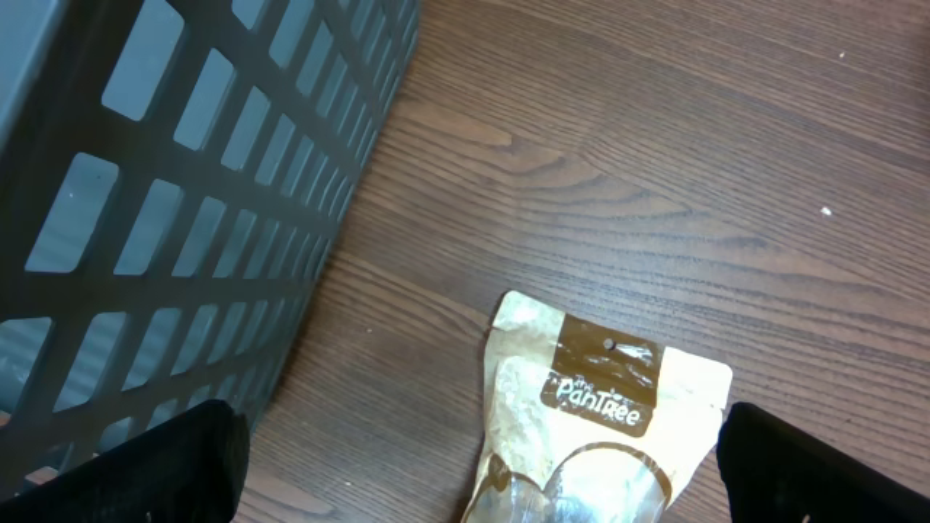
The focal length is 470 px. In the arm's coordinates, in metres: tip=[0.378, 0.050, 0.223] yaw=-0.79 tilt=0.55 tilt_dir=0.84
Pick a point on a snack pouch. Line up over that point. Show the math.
Snack pouch: pixel (605, 401)
Spot straight below the gripper: (477, 344)
Error right in the image ~ 0.082 m
Error up in the image ~ -0.034 m
Image right, in the arm's axes = (cos(yaw), sin(yaw)) = (cos(-0.79), sin(-0.79)) = (0.704, -0.710)
Image up, in the arm's axes = (-sin(yaw), cos(yaw)) = (0.710, 0.704)
Move = error right * image right + error up * image up = 0.082 * (0.704, -0.710) + (-0.034) * (0.710, 0.704) = (0.034, -0.082) m
Target = tip + move = (0.378, 0.050) + (0.034, -0.082) = (0.412, -0.032) m
Length of the move = sqrt(0.034**2 + (-0.082)**2) = 0.089 m
Already lined up (within 0.02 m)? 0.089 >= 0.02, so no
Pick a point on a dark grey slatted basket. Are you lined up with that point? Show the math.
Dark grey slatted basket: pixel (195, 109)
Spot straight below the gripper: (477, 344)
Error right in the image ~ -0.072 m
Error up in the image ~ 0.077 m
Image right, in the arm's axes = (cos(yaw), sin(yaw)) = (cos(-0.79), sin(-0.79)) = (0.704, -0.710)
Image up, in the arm's axes = (-sin(yaw), cos(yaw)) = (0.710, 0.704)
Move = error right * image right + error up * image up = -0.072 * (0.704, -0.710) + 0.077 * (0.710, 0.704) = (0.004, 0.105) m
Target = tip + move = (0.378, 0.050) + (0.004, 0.105) = (0.382, 0.155) m
Length of the move = sqrt(0.004**2 + 0.105**2) = 0.105 m
Lined up (within 0.02 m)? 0.105 >= 0.02, so no
